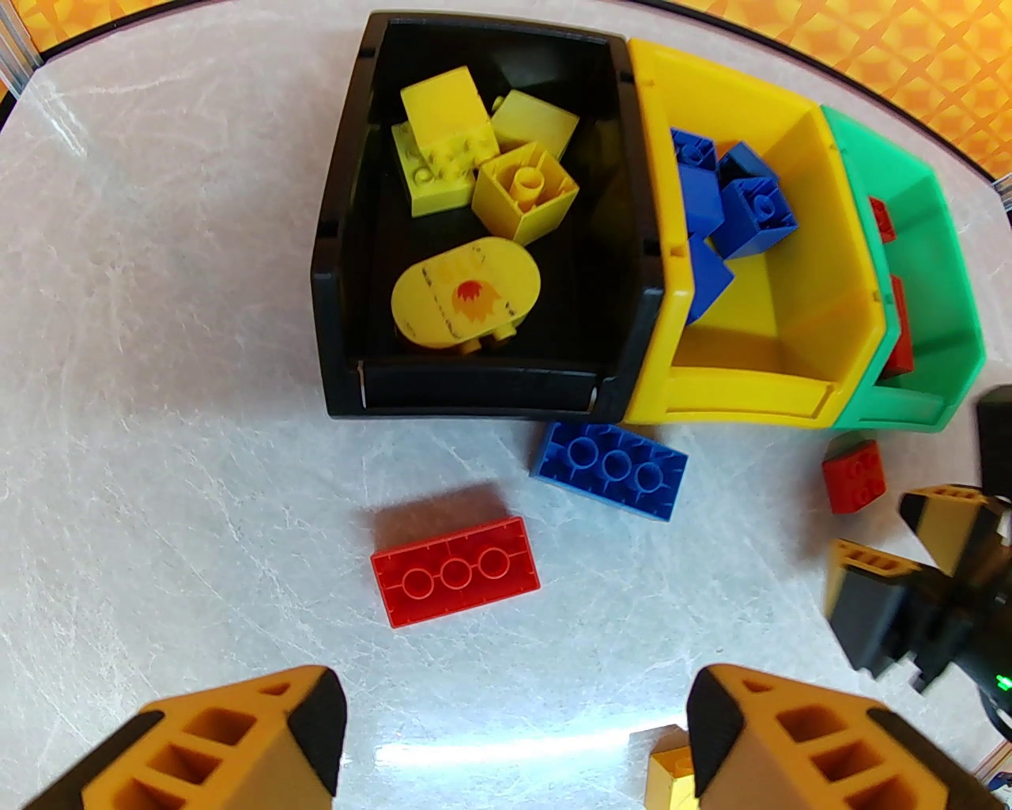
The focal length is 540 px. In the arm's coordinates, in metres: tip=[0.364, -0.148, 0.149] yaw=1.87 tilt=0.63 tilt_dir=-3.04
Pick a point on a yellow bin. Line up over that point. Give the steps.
Yellow bin: pixel (781, 350)
Going straight down, the gripper lands at: (435, 577)
Offset right in the picture ≈ 0.188 m
Offset up in the picture ≈ 0.108 m
Picture right, in the arm's axes = (cos(yaw), sin(yaw)) = (cos(1.87), sin(1.87)) = (-0.295, 0.956)
Picture up, in the arm's axes = (-sin(yaw), cos(yaw)) = (-0.956, -0.295)
Move = offset right × picture right + offset up × picture up = 0.188 × (-0.295, 0.956) + 0.108 × (-0.956, -0.295) = (-0.159, 0.148) m
New position = tip + move = (0.364, -0.148) + (-0.159, 0.148) = (0.205, 0.000) m
Distance to move = √((-0.159)² + 0.148²) = 0.217 m
Lined up before moving (within 0.02 m)? 0.217 ≥ 0.02, so no
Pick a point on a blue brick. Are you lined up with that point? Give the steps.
Blue brick: pixel (606, 462)
Going straight down, the gripper lands at: (435, 577)
Offset right in the picture ≈ 0.074 m
Offset up in the picture ≈ 0.047 m
Picture right, in the arm's axes = (cos(yaw), sin(yaw)) = (cos(1.87), sin(1.87)) = (-0.295, 0.956)
Picture up, in the arm's axes = (-sin(yaw), cos(yaw)) = (-0.956, -0.295)
Move = offset right × picture right + offset up × picture up = 0.074 × (-0.295, 0.956) + 0.047 × (-0.956, -0.295) = (-0.067, 0.057) m
New position = tip + move = (0.364, -0.148) + (-0.067, 0.057) = (0.297, -0.091) m
Distance to move = √((-0.067)² + 0.057²) = 0.088 m
Lined up (within 0.02 m)? 0.088 ≥ 0.02, so no
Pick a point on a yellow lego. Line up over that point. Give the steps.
Yellow lego: pixel (525, 192)
Going straight down, the gripper lands at: (435, 577)
Offset right in the picture ≈ 0.034 m
Offset up in the picture ≈ 0.161 m
Picture right, in the arm's axes = (cos(yaw), sin(yaw)) = (cos(1.87), sin(1.87)) = (-0.295, 0.956)
Picture up, in the arm's axes = (-sin(yaw), cos(yaw)) = (-0.956, -0.295)
Move = offset right × picture right + offset up × picture up = 0.034 × (-0.295, 0.956) + 0.161 × (-0.956, -0.295) = (-0.164, -0.015) m
New position = tip + move = (0.364, -0.148) + (-0.164, -0.015) = (0.200, -0.163) m
Distance to move = √((-0.164)² + (-0.015)²) = 0.165 m
Lined up before moving (within 0.02 m)? 0.165 ≥ 0.02, so no
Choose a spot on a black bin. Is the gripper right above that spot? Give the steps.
Black bin: pixel (571, 364)
Going straight down, the gripper lands at: (435, 577)
Offset right in the picture ≈ 0.050 m
Offset up in the picture ≈ 0.083 m
Picture right, in the arm's axes = (cos(yaw), sin(yaw)) = (cos(1.87), sin(1.87)) = (-0.295, 0.956)
Picture up, in the arm's axes = (-sin(yaw), cos(yaw)) = (-0.956, -0.295)
Move = offset right × picture right + offset up × picture up = 0.050 × (-0.295, 0.956) + 0.083 × (-0.956, -0.295) = (-0.094, 0.023) m
New position = tip + move = (0.364, -0.148) + (-0.094, 0.023) = (0.270, -0.125) m
Distance to move = √((-0.094)² + 0.023²) = 0.097 m
Lined up (within 0.02 m)? 0.097 ≥ 0.02, so no
